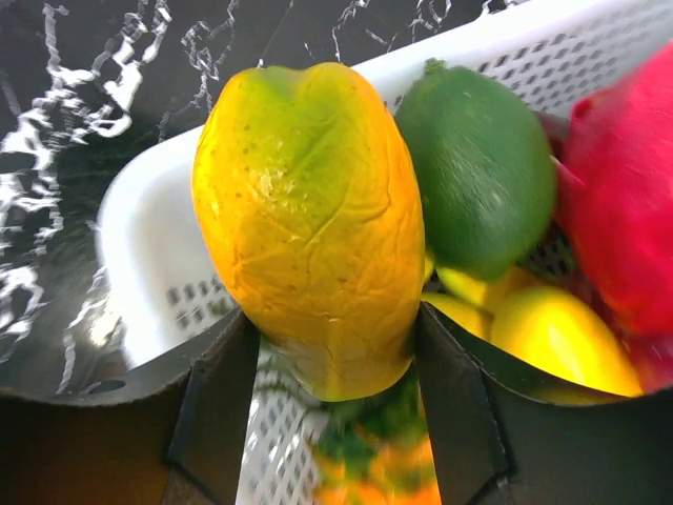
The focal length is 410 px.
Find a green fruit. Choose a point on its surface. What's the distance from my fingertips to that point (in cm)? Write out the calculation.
Where the fingertips would meet: at (335, 310), depth ≈ 14.9 cm
Green fruit: at (477, 144), depth ≈ 14.9 cm
Ahead = object depth - fingertip depth = 14.9 - 14.9 = 0.0 cm
Right of the fingertips ≈ 5.2 cm
Down from the fingertips ≈ -6.0 cm
Straight-line distance = √(ahead² + right² + down²) = √(0.0² + 5.2² + (-6.0)²) = 7.9 cm
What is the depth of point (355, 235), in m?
0.096
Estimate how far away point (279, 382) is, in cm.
19.0
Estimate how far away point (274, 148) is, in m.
0.089
